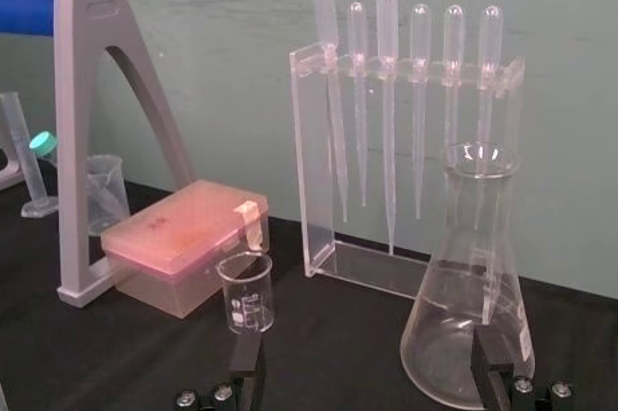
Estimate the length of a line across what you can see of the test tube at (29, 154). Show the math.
True size ≈ 13.1 cm
Edge pixels: (18, 95), (41, 216)
Size in pixels = √((41 − 18)² + (216 − 95)²) = 123 px
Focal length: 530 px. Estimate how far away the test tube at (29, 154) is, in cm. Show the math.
Distance from the camera = focal length × true size ÷ size in pixels = 530 × 13.1 ÷ 123 = 56.4 cm
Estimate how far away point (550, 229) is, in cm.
67.4
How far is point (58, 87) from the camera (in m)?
0.39
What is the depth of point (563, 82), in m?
0.60
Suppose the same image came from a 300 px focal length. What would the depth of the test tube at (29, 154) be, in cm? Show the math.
Distance from the camera = focal length × true size ÷ size in pixels = 300 × 13.1 ÷ 123 = 32.0 cm
